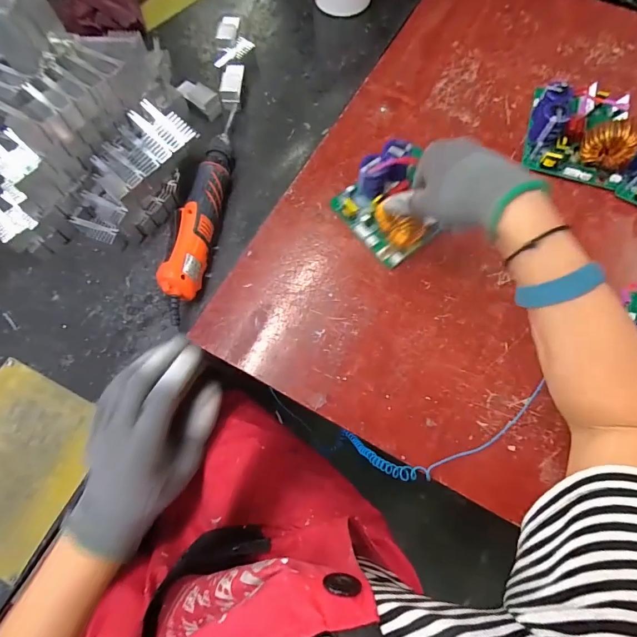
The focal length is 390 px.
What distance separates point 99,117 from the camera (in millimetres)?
442

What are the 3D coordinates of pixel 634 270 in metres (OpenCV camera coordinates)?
(0.373, -0.056, 0.459)

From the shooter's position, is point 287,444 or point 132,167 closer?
point 132,167

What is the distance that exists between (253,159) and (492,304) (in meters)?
0.365

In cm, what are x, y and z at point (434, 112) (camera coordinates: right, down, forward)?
(16.5, -29.4, 55.6)

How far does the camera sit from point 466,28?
614 mm

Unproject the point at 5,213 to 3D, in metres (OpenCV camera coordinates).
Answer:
(-0.363, -0.121, 0.451)

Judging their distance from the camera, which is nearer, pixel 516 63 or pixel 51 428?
pixel 51 428

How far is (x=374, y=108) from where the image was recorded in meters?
0.557

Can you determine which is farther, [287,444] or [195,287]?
[287,444]

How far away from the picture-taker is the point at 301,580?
258 millimetres

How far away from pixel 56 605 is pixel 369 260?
42.0cm

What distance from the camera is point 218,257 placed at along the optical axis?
48.8 cm

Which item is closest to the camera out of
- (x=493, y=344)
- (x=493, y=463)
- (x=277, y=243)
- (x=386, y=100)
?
(x=493, y=463)

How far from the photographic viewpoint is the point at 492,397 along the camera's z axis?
1.363ft

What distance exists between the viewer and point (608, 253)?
18.51 inches

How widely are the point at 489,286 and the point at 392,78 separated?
1.166 feet

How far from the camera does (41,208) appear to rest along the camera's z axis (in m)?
0.448

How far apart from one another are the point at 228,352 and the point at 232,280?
0.088m

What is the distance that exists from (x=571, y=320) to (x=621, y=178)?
1.043 feet

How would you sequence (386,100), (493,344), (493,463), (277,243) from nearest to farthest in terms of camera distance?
(493,463) → (493,344) → (277,243) → (386,100)

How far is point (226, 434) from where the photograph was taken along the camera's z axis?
0.601 meters

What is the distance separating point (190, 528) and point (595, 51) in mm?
977
